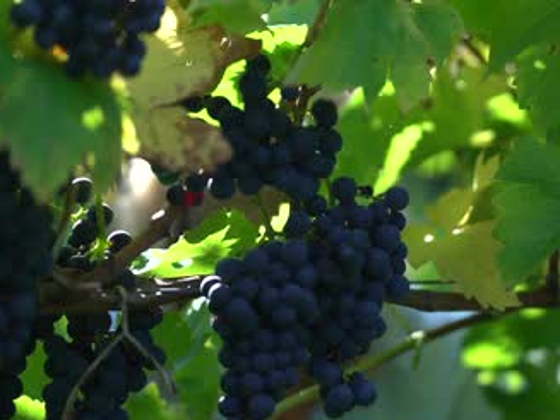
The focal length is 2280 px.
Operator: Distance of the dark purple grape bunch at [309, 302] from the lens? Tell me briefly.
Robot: About 1.2 m from the camera.
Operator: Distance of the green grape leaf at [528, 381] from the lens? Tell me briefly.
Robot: About 1.9 m from the camera.
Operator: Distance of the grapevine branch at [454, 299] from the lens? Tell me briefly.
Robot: About 1.4 m from the camera.
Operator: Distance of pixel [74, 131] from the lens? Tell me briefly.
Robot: About 1.1 m from the camera.
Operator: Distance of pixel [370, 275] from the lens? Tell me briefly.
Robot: About 1.3 m from the camera.
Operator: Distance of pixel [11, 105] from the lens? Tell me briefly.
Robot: About 1.1 m from the camera.
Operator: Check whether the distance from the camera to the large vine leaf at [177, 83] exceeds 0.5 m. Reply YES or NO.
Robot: YES
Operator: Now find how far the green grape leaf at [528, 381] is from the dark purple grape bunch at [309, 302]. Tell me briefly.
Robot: Just about 0.7 m.
